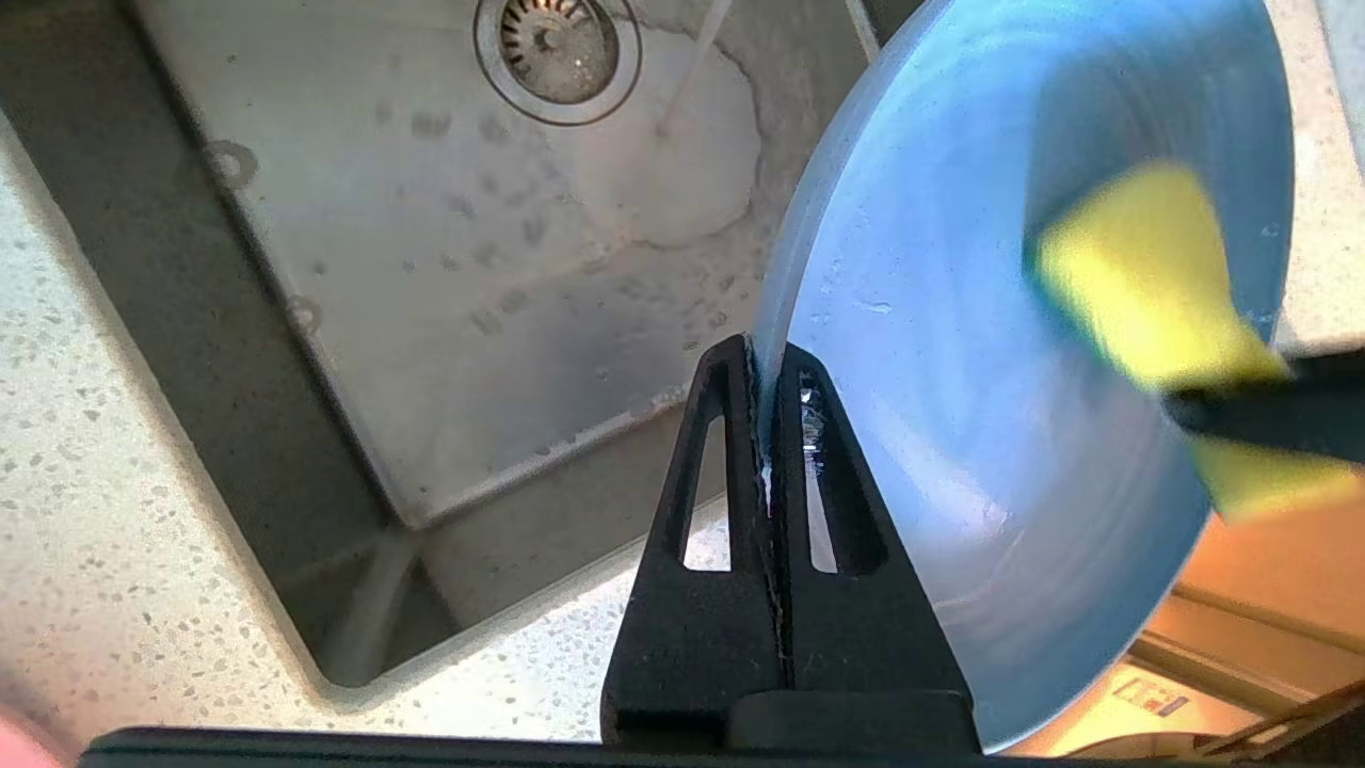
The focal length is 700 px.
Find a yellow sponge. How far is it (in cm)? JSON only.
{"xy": [1125, 259], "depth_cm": 19.1}
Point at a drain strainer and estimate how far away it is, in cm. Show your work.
Location: (557, 46)
Opposite edges: (480, 62), (639, 62)
Size in the image = 639 - 480 = 159 px
Real size: about 11.4 cm
Depth = focal length * real size / size in the image = 700 * 11.4 / 159 = 50.2 cm
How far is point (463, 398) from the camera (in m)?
0.470
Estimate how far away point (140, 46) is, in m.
0.407
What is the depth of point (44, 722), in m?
0.234
